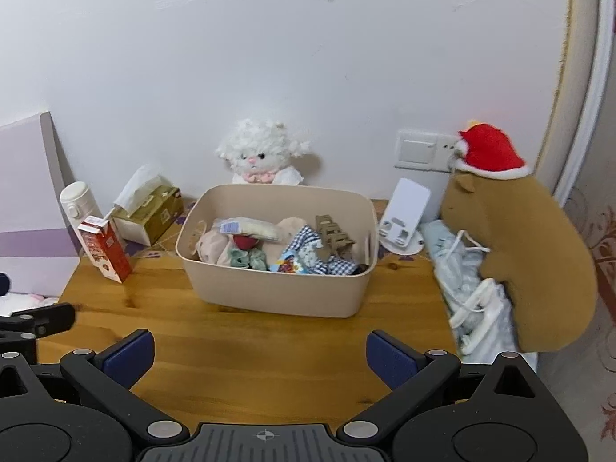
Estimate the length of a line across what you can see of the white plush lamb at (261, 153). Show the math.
Physical size ≈ 11.4 cm
Endpoints: (261, 183), (263, 121)
Size in pixels = √((263 - 261)² + (183 - 121)²) = 62 px
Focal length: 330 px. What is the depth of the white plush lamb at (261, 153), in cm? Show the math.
Depth = focal length · physical size / size in pixels = 330 · 11.4 / 62 = 60.7 cm
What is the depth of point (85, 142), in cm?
68.4
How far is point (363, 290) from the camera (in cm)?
46.0
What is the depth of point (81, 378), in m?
0.071
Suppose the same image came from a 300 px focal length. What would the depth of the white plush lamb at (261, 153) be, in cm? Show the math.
Depth = focal length · physical size / size in pixels = 300 · 11.4 / 62 = 55.2 cm
